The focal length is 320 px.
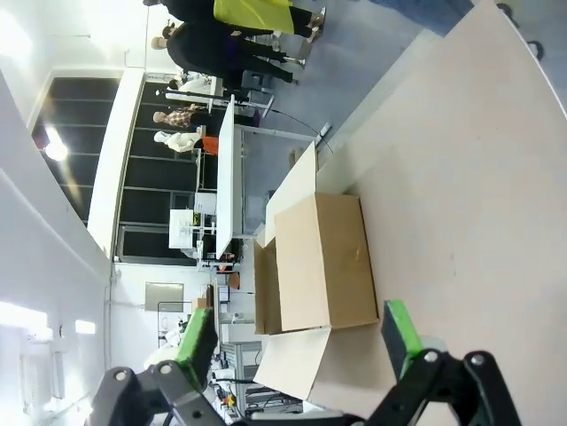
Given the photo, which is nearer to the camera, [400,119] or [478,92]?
[478,92]

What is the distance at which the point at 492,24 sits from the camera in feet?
1.058

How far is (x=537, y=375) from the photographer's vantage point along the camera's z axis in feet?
0.828

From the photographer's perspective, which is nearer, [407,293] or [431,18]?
[407,293]

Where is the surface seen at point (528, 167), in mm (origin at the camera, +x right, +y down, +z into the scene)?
(298, -67, 299)

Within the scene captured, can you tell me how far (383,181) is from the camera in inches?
24.95

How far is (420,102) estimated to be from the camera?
514mm

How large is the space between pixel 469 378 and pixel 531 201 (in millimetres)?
329

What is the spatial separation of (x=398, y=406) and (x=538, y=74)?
1.346 ft

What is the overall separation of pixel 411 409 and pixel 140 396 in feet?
0.269

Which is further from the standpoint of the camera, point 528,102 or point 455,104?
point 455,104

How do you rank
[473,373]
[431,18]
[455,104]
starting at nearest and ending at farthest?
[473,373]
[455,104]
[431,18]

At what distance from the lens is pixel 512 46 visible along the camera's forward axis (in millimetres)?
296

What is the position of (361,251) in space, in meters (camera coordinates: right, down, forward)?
(0.163, 0.055, 0.622)

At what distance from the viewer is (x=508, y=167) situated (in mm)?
331

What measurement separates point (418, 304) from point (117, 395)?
51.1 cm

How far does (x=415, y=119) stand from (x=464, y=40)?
18.0 centimetres

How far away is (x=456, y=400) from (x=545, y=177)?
32.8 centimetres

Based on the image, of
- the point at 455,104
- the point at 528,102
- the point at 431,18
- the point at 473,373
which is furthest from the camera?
the point at 431,18

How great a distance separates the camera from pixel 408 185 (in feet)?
1.797

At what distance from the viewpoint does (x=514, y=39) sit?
11.41 inches

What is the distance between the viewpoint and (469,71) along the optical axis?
0.387 metres

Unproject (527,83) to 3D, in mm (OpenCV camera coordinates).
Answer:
(308, -172, 284)
